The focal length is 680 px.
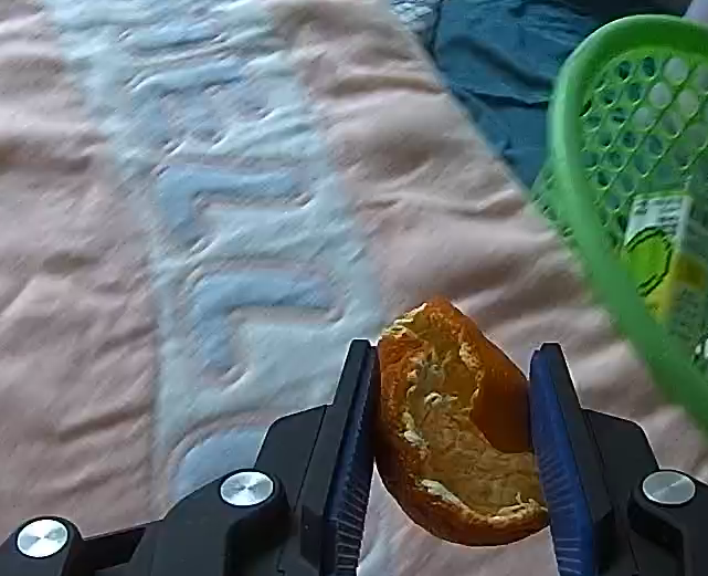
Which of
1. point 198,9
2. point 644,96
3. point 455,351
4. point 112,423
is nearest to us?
point 455,351

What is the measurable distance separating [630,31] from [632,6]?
0.72m

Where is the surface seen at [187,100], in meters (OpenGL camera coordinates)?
(-0.067, 0.072, -0.256)

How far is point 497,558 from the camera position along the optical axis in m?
0.19

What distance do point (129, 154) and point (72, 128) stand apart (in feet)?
0.09

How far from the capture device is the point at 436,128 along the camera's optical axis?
0.27m

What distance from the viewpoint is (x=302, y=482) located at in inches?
3.52

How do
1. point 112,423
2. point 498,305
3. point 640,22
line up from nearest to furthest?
point 112,423 < point 498,305 < point 640,22

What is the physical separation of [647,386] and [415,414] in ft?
0.47

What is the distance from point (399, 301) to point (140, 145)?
0.363ft

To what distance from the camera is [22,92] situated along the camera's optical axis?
24.0 centimetres

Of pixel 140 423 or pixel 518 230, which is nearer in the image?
pixel 140 423

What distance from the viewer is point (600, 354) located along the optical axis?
226mm

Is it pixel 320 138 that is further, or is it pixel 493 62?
pixel 493 62

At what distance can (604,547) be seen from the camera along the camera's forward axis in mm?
76

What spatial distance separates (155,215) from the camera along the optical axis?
0.746 feet

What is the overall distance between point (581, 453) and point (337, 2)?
26.2 centimetres

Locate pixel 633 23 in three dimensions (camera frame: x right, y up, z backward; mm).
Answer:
(146, 137, -316)

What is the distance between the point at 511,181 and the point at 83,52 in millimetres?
187

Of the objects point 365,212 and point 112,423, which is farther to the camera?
point 365,212

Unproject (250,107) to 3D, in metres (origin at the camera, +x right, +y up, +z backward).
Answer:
(-0.042, 0.070, -0.260)

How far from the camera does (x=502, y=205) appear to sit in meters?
0.26

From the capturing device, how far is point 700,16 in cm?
62.2
